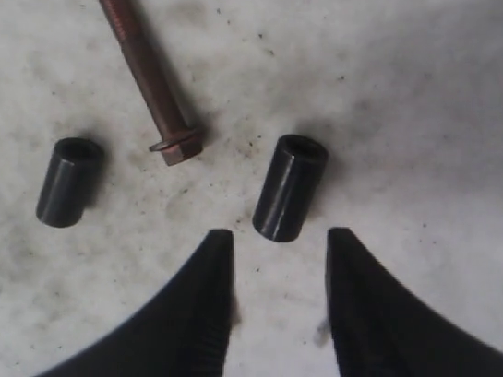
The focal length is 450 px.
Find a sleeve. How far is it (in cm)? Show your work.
Location: (291, 185)
Edge pixels: (273, 239), (307, 137)
Size in the image = sqrt((307 - 273)^2 + (239 - 137)^2) = 108 px
Actual size ≈ 3.7 cm
Distance = focal length * actual size / size in the image = 450 * 3.7 / 108 = 15.4 cm
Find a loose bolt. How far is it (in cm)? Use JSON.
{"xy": [142, 64], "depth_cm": 15.8}
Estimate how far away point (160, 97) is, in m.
0.159
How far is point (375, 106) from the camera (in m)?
0.148
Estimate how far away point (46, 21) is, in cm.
17.5
